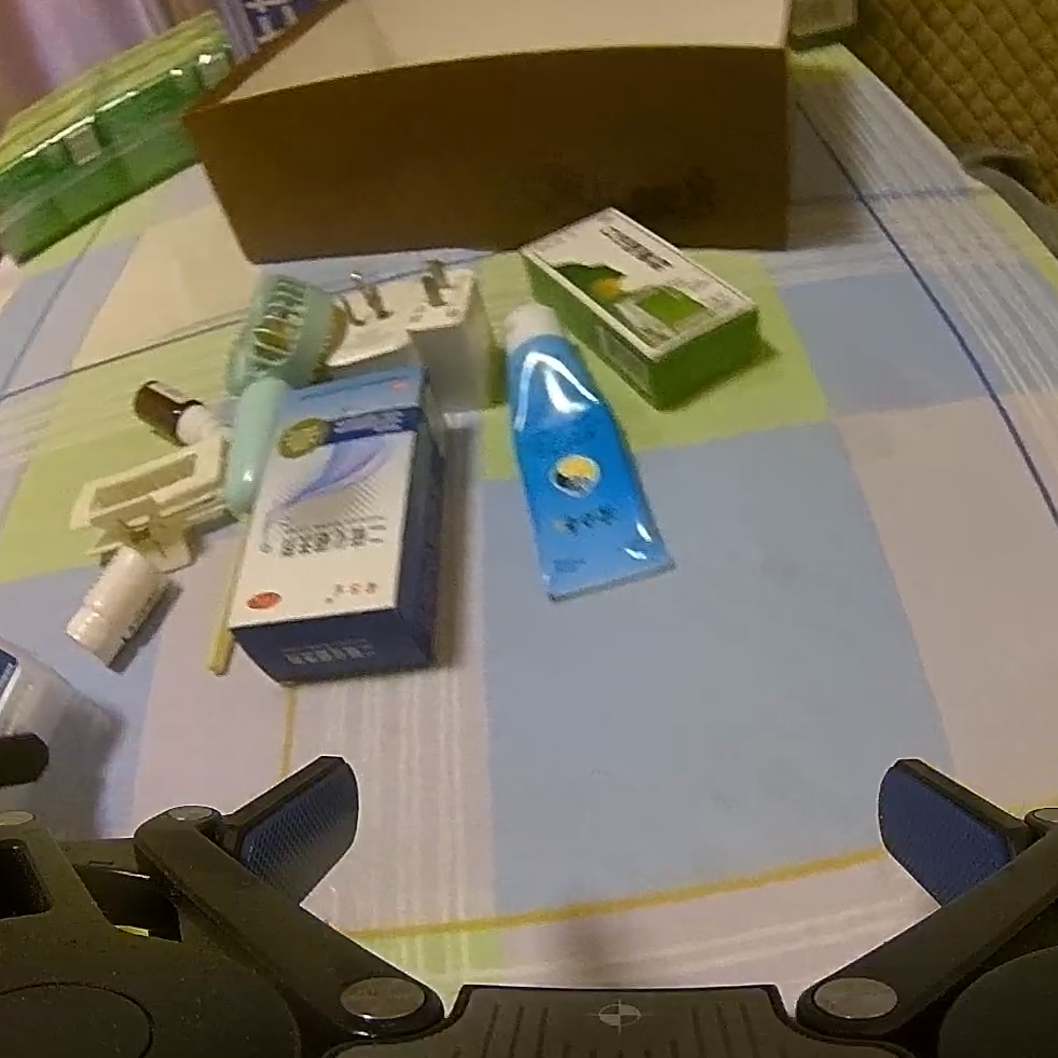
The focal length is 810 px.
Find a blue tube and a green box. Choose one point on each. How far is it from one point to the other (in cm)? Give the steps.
Blue tube: at (593, 524), depth ~ 30.2 cm
Green box: at (676, 330), depth ~ 32.1 cm
Offset across the image ~ 8.8 cm
Depth offset = 32.1 - 30.2 = 1.9 cm
Total distance = sqrt(offset across the image**2 + depth offset**2) = sqrt(8.8**2 + 1.9**2) = 9.0 cm
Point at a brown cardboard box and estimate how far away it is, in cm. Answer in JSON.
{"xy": [491, 101], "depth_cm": 34.4}
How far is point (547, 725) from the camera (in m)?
0.263
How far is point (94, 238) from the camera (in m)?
0.543
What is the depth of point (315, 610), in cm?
25.2
